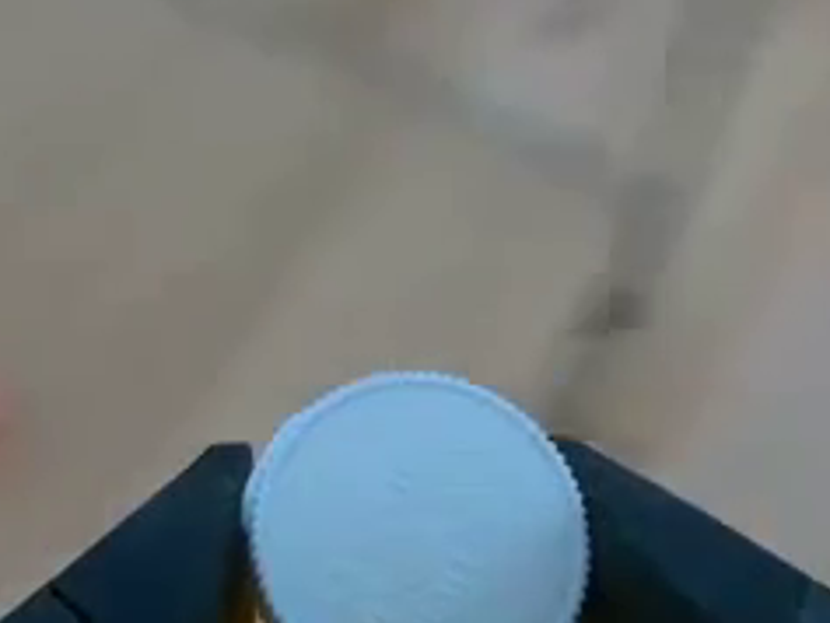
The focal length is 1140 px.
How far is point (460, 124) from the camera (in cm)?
24.6
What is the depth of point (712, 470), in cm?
25.2
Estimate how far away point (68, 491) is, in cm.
21.5
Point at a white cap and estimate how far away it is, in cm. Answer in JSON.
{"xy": [407, 498], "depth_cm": 8.8}
